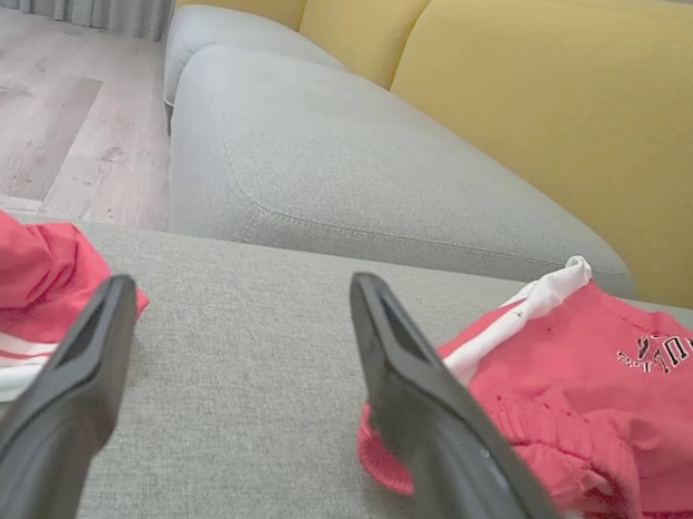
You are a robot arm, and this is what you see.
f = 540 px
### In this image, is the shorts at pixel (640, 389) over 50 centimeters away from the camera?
nope

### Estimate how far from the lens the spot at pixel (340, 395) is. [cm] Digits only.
25.7

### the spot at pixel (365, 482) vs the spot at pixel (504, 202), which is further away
spot at pixel (504, 202)

